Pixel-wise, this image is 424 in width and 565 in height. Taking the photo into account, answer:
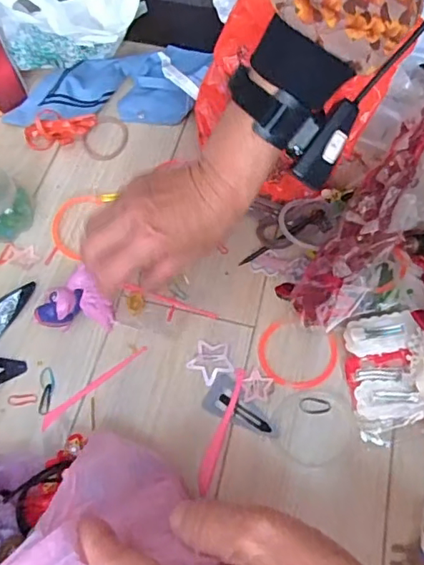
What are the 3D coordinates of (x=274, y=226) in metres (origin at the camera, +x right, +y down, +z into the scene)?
(0.063, -0.058, 0.532)

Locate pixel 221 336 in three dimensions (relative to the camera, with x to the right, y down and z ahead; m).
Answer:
(0.008, 0.047, 0.497)

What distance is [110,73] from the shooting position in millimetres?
623

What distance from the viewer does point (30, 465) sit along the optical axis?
0.430 metres

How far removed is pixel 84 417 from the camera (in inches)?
18.59

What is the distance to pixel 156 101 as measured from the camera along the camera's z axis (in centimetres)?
60.1

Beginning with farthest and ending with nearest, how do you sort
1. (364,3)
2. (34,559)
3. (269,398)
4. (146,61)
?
(146,61), (269,398), (364,3), (34,559)

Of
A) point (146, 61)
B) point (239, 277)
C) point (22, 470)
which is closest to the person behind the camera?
point (22, 470)

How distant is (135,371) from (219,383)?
75mm

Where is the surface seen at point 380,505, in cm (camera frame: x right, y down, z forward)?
(13.1, 17.0, 43.9)

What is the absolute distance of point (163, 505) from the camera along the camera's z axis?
36.2 cm

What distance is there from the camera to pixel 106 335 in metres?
0.493

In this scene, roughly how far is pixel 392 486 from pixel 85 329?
28.8 centimetres

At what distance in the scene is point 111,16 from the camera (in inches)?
17.58

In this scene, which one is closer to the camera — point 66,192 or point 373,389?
point 373,389

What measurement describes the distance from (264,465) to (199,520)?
0.659 ft

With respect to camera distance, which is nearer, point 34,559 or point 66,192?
point 34,559

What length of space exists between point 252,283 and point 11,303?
0.227 metres

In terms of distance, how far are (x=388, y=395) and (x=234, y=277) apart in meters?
0.170

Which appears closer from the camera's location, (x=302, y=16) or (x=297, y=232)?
(x=302, y=16)

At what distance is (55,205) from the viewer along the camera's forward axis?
21.69 inches

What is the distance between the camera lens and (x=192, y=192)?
0.389 m

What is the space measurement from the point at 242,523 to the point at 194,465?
21.6 cm
